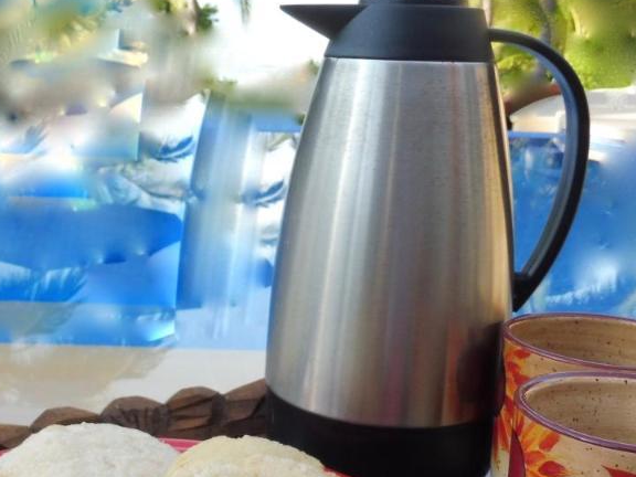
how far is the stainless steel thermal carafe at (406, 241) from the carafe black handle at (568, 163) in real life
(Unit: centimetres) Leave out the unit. 9.4
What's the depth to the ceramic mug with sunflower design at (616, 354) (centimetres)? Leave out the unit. 69.4
